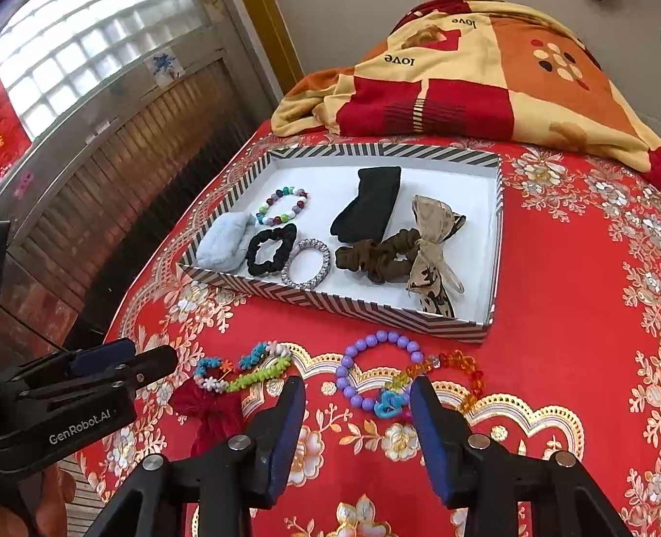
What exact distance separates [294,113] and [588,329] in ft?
1.886

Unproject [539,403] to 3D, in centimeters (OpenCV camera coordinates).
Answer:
(15.3, 9.4, 16.3)

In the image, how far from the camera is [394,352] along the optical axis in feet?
0.735

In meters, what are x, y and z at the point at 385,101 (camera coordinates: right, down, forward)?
(0.083, -0.276, 0.430)

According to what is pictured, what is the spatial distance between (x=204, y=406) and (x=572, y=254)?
1.234 feet

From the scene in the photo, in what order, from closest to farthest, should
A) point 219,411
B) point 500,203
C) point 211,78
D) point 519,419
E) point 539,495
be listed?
1. point 539,495
2. point 519,419
3. point 219,411
4. point 500,203
5. point 211,78

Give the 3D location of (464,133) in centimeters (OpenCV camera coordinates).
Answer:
(19.1, -20.6, 37.9)

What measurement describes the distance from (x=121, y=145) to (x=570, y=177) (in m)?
0.735

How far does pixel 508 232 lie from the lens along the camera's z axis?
265 mm

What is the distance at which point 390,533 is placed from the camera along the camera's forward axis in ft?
0.458

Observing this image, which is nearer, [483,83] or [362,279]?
[362,279]

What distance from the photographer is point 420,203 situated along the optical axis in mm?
270

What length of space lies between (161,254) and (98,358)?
11.74 inches

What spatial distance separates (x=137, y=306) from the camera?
0.372 metres

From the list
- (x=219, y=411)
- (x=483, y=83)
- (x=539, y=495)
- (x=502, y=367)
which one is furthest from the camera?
(x=483, y=83)

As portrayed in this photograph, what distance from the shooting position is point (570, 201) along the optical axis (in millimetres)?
267

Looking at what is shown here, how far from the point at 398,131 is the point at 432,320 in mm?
336

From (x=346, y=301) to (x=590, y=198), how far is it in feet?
1.097

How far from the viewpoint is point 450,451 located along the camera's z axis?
0.067 meters

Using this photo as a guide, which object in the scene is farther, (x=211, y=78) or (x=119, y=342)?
(x=211, y=78)

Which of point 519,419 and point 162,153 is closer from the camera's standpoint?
point 519,419

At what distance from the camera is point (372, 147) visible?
0.367m

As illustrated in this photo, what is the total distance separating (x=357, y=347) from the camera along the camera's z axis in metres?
0.229
